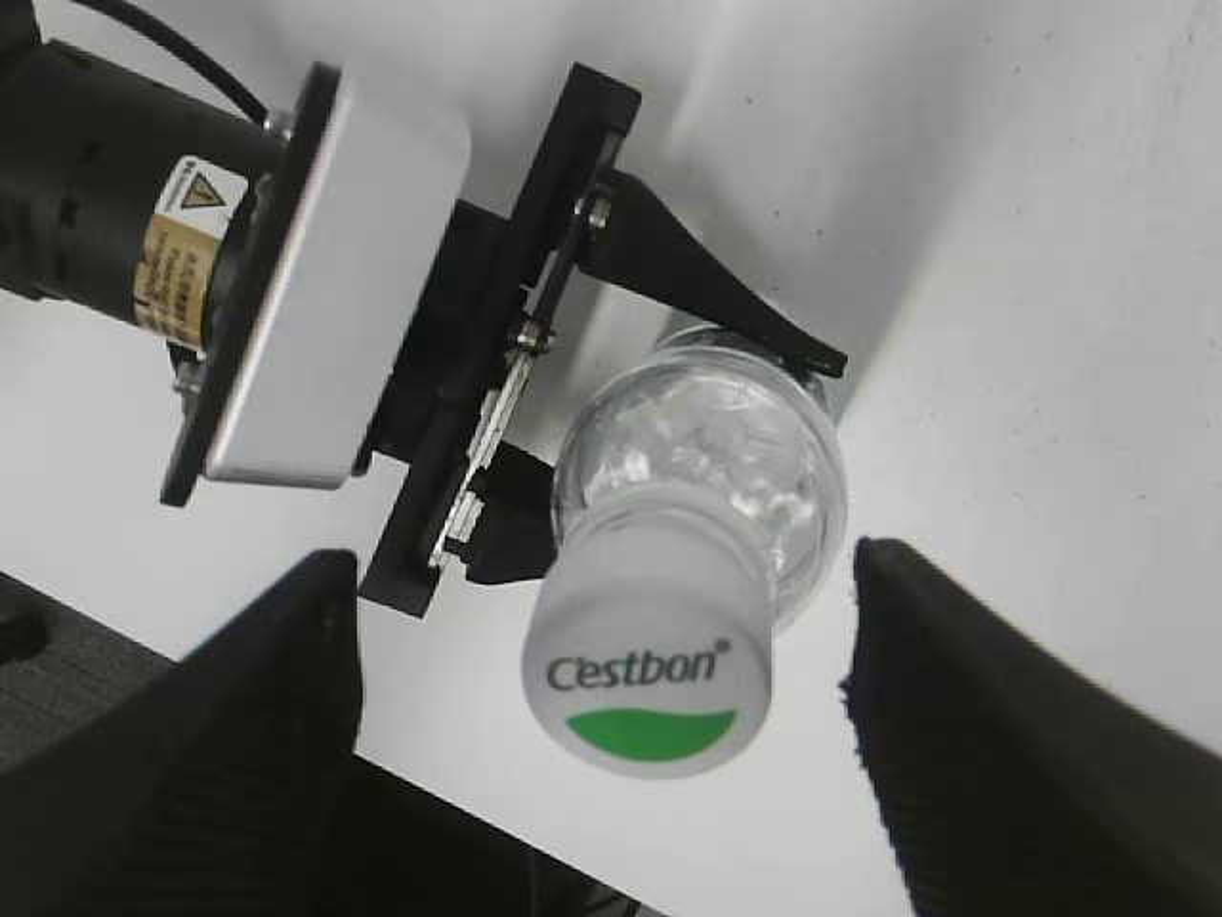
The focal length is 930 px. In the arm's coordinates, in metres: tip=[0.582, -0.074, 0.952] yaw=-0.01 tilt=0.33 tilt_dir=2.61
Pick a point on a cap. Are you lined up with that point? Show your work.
Cap: pixel (652, 661)
Going straight down, the gripper lands at: (606, 619)
Gap right in the image ≈ 0.008 m
Gap up in the image ≈ -0.001 m
Image right, in the arm's axes = (cos(yaw), sin(yaw)) = (cos(-0.01), sin(-0.01)) = (1.000, -0.010)
Image up, in the arm's axes = (-sin(yaw), cos(yaw)) = (0.010, 1.000)
Move = gap right · image right + gap up · image up = 0.008 · (1.000, -0.010) + (-0.001) · (0.010, 1.000) = (0.008, -0.001) m
New position = tip + move = (0.582, -0.074) + (0.008, -0.001) = (0.590, -0.075) m
Distance to move = √(0.008² + (-0.001)²) = 0.008 m
Lined up (within 0.02 m)? 0.008 < 0.02, so yes
